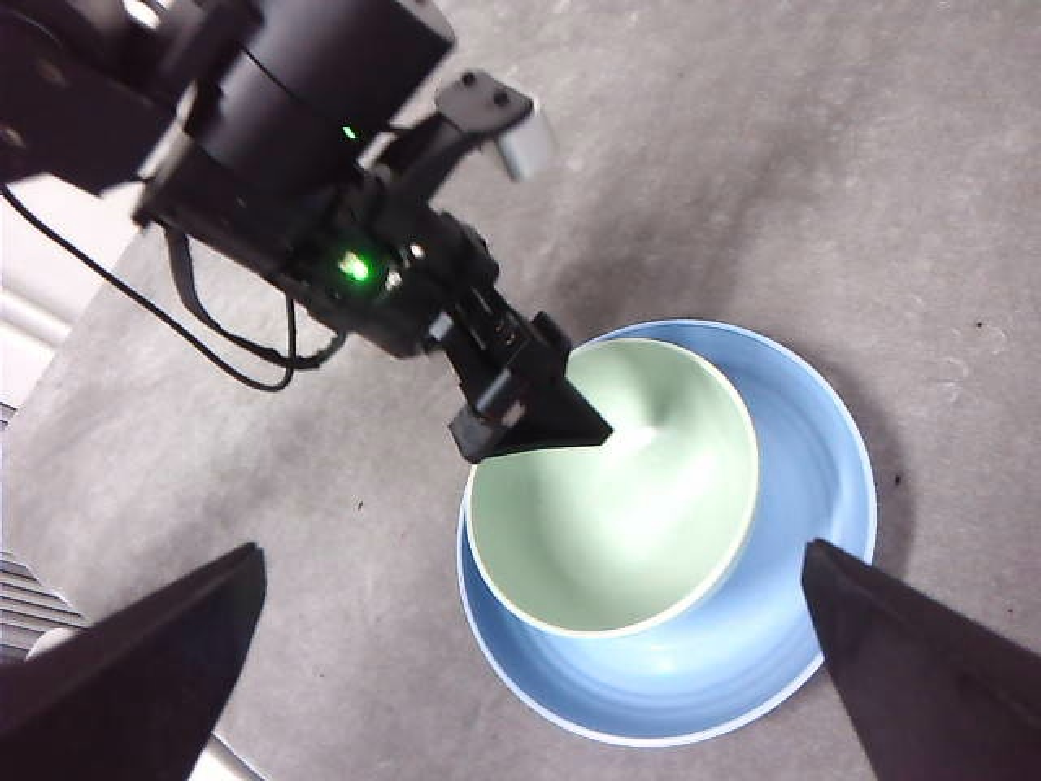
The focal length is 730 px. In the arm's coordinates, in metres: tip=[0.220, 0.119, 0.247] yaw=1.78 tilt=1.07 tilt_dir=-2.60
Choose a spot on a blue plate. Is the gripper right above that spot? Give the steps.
Blue plate: pixel (680, 682)
Spot straight below the gripper: (828, 756)
Gap right in the picture ≈ -0.052 m
Gap up in the picture ≈ 0.030 m
Picture right, in the arm's axes = (cos(yaw), sin(yaw)) = (cos(1.78), sin(1.78)) = (-0.208, 0.978)
Picture up, in the arm's axes = (-sin(yaw), cos(yaw)) = (-0.978, -0.208)
Move = gap right × picture right + gap up × picture up = -0.052 × (-0.208, 0.978) + 0.030 × (-0.978, -0.208) = (-0.019, -0.057) m
Target = tip + move = (0.220, 0.119) + (-0.019, -0.057) = (0.201, 0.062) m
Distance to move = √((-0.019)² + (-0.057)²) = 0.060 m
Lined up (within 0.02 m)? 0.060 ≥ 0.02, so no
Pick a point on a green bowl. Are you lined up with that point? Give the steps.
Green bowl: pixel (602, 541)
Spot straight below the gripper: (828, 756)
Gap right in the picture ≈ -0.082 m
Gap up in the picture ≈ 0.099 m
Picture right, in the arm's axes = (cos(yaw), sin(yaw)) = (cos(1.78), sin(1.78)) = (-0.208, 0.978)
Picture up, in the arm's axes = (-sin(yaw), cos(yaw)) = (-0.978, -0.208)
Move = gap right × picture right + gap up × picture up = -0.082 × (-0.208, 0.978) + 0.099 × (-0.978, -0.208) = (-0.080, -0.101) m
Target = tip + move = (0.220, 0.119) + (-0.080, -0.101) = (0.140, 0.018) m
Distance to move = √((-0.080)² + (-0.101)²) = 0.129 m
Lined up (within 0.02 m)? 0.129 ≥ 0.02, so no
